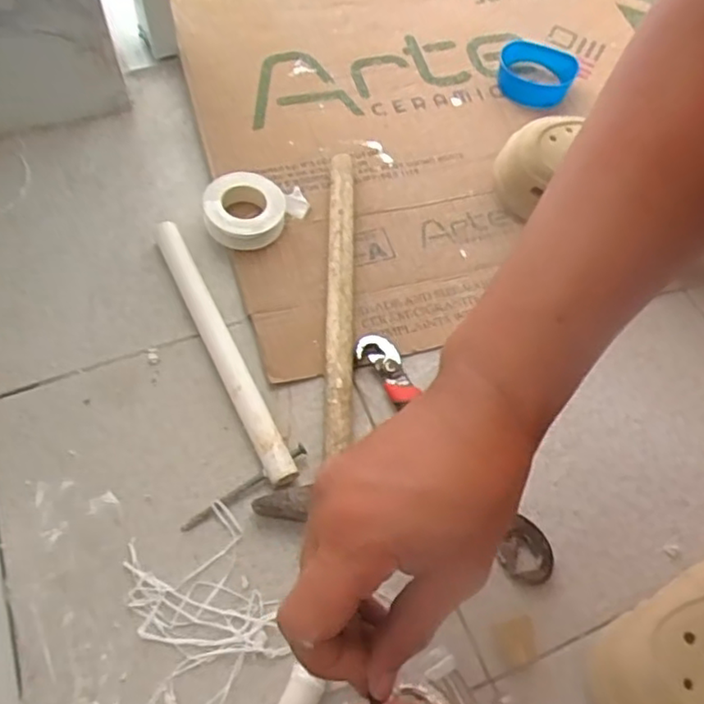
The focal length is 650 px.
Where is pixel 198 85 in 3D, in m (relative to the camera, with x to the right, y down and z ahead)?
(-0.145, -0.253, 0.615)

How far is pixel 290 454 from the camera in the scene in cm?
45.1

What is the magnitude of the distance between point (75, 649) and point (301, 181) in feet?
1.299

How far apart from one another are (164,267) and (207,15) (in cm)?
29.4

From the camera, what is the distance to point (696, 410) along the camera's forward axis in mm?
501

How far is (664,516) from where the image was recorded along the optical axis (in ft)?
1.499

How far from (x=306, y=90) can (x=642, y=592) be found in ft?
1.679

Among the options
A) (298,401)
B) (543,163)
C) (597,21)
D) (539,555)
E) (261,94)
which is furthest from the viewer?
(597,21)

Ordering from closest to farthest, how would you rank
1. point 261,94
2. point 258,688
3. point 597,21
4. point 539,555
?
point 258,688 < point 539,555 < point 261,94 < point 597,21

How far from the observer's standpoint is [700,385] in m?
0.513

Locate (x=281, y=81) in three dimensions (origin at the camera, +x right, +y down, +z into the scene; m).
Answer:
(-0.067, -0.259, 0.621)

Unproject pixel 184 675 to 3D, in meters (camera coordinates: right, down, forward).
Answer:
(-0.100, 0.193, 0.387)

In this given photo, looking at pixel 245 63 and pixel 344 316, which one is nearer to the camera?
pixel 344 316

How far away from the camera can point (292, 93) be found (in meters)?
0.619

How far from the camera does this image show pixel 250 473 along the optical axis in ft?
1.480

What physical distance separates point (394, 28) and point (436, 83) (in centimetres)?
8.4

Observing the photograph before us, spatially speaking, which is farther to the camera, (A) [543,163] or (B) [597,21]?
(B) [597,21]

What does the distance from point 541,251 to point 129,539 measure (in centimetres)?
31.3

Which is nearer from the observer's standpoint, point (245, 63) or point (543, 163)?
point (543, 163)

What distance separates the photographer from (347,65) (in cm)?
64.3

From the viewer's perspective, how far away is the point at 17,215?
0.543 meters

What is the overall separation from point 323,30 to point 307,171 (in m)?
0.191

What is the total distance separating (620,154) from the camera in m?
0.275
